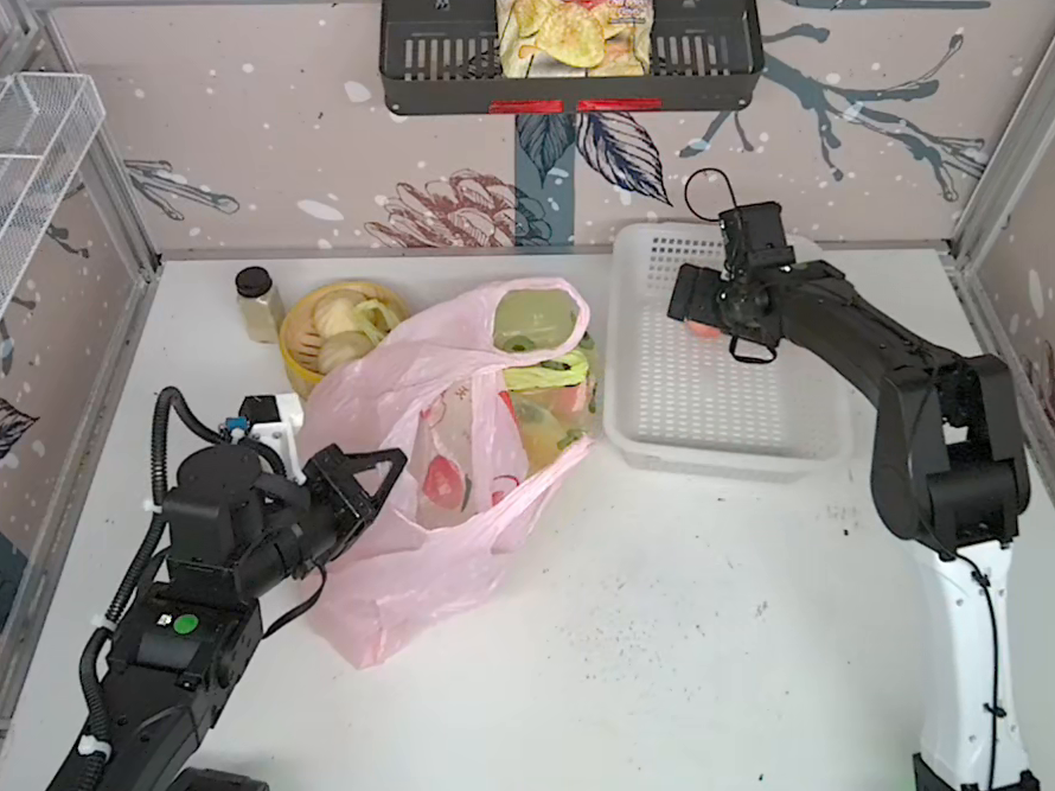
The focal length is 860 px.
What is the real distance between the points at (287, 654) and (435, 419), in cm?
28.2
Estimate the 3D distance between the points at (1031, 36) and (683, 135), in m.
0.431
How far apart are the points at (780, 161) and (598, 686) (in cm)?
73.7
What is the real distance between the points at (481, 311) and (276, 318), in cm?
35.9
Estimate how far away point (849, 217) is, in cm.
123.2
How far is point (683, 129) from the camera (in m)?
1.160
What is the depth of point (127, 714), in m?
0.520
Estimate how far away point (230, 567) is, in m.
0.591
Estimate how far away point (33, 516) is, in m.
1.001
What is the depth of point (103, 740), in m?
0.504
